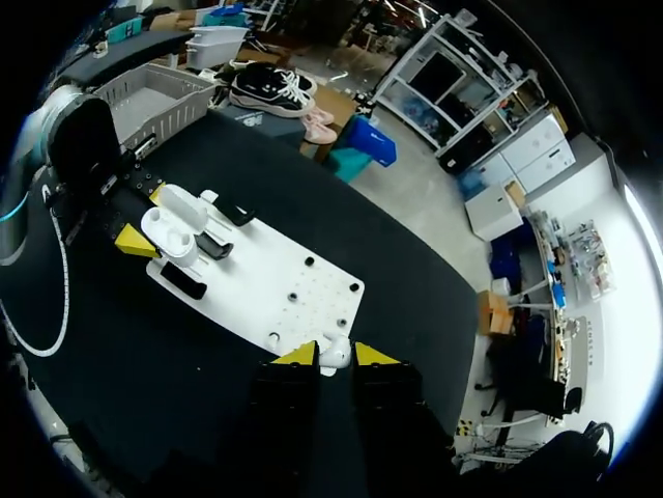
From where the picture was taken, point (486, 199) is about 208 centimeters away.
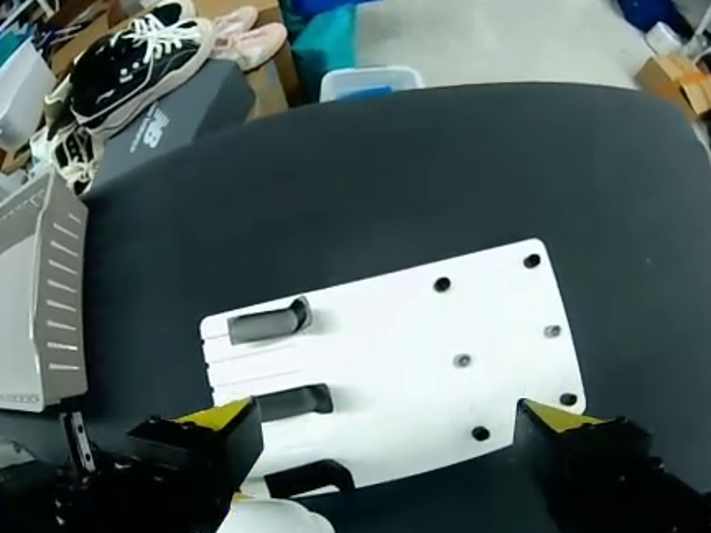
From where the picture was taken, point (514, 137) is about 30 centimeters away.
